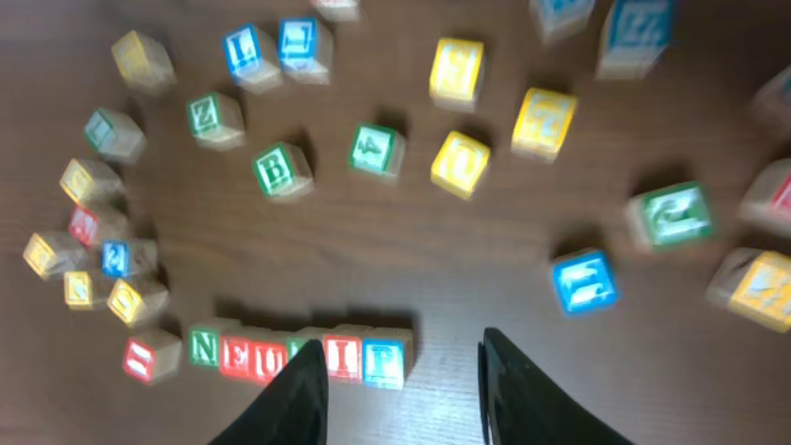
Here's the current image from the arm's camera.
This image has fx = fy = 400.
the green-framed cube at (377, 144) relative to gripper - Left by 0.011 m, up by 0.005 m, forward by 0.201 m
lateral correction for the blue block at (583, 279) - Right
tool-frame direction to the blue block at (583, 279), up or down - Down
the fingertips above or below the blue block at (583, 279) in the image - Below
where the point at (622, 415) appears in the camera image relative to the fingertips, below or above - Below
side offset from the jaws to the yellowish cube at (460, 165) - Right by 0.043 m
